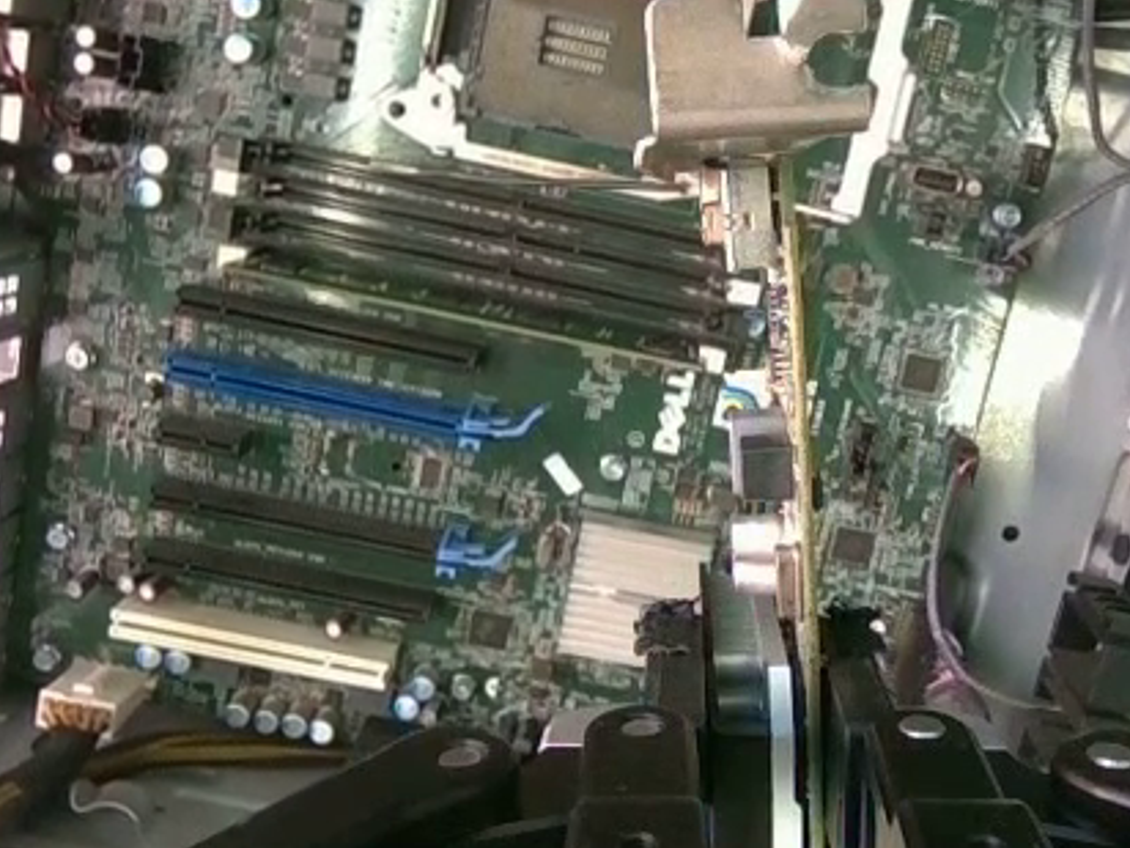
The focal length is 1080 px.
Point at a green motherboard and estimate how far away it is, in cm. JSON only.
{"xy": [404, 369], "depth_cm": 32.5}
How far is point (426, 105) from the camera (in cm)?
31.0
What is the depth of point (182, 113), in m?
0.312
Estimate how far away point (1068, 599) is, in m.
0.295
